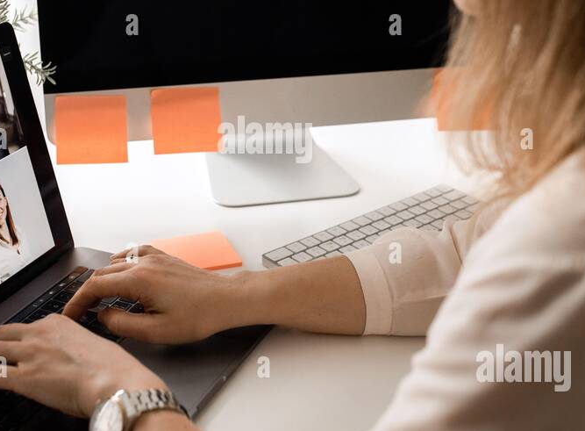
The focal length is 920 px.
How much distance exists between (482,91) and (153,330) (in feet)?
1.18

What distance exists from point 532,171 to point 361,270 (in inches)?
13.0

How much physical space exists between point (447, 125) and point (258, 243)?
30 cm

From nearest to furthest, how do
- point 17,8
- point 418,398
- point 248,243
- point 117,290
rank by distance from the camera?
point 418,398 < point 117,290 < point 248,243 < point 17,8

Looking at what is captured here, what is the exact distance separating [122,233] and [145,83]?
0.18 m

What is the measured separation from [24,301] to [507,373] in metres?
0.55

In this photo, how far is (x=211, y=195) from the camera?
119cm

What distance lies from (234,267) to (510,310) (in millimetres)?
537

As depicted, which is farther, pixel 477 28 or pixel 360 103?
pixel 360 103

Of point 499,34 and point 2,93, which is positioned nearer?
point 499,34

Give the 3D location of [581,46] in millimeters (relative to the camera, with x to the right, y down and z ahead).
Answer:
(180, -106, 577)

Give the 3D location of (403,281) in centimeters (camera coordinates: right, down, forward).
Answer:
(11, 6, 90)

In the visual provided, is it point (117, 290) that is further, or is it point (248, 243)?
point (248, 243)

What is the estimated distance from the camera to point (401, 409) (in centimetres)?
56

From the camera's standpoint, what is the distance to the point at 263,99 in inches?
45.4

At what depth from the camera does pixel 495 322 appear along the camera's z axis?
1.69 ft

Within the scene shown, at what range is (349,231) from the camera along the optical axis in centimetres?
106

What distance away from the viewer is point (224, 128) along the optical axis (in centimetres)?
117

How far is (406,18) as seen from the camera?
1184mm

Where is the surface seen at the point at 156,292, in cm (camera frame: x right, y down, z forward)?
(-13, 7, 85)

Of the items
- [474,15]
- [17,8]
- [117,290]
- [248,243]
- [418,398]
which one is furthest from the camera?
[17,8]

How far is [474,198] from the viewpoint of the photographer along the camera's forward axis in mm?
1157

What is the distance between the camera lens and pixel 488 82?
688mm
